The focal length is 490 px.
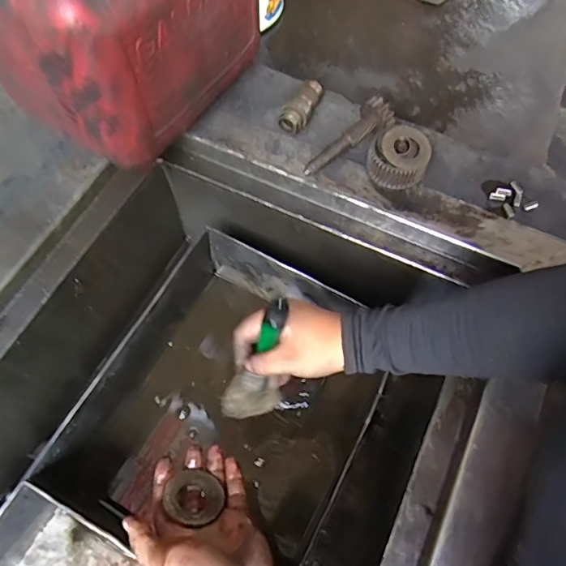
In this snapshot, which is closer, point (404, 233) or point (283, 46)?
point (404, 233)

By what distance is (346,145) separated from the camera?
0.522m

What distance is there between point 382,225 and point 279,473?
1.010 ft

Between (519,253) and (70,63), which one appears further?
(519,253)

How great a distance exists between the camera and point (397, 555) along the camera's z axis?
1.268 feet

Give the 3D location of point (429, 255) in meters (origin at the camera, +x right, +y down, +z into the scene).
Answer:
(0.155, -0.029, 0.517)

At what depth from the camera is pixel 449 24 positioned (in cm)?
82.9

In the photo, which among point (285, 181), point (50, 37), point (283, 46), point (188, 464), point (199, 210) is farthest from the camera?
point (283, 46)

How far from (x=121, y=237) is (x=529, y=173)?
0.461 m

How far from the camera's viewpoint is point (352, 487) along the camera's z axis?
1.872ft

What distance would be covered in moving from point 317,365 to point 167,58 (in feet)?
0.980

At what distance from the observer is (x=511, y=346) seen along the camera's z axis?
357 mm

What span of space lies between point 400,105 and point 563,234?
36.3 cm

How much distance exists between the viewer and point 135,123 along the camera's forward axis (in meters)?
0.450

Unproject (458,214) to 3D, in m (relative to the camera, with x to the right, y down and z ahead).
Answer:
(0.181, -0.071, 0.501)

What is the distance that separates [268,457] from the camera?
577 mm

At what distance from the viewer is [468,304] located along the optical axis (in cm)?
38.2

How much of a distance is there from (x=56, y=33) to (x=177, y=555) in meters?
0.383

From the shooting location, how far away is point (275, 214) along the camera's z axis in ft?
1.792

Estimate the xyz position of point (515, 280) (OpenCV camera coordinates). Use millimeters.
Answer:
(180, -2, 377)

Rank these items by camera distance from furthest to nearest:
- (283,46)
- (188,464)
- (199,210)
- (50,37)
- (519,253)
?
(283,46) → (199,210) → (519,253) → (188,464) → (50,37)

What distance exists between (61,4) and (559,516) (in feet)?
1.435
